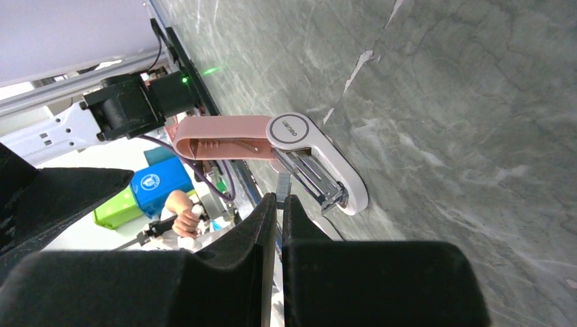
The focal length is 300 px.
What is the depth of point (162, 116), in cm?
45.3
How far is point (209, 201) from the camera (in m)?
1.129
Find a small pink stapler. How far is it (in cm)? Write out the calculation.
Position in the image: (281, 139)
Endpoints: (195, 116), (363, 184)
Size in the image = √((363 - 195)² + (184 - 116)²) = 181 px
True size ≈ 10.1 cm
Distance from the camera = focal length · true size / size in the image = 300 · 10.1 / 181 = 16.7 cm
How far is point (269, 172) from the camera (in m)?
0.307
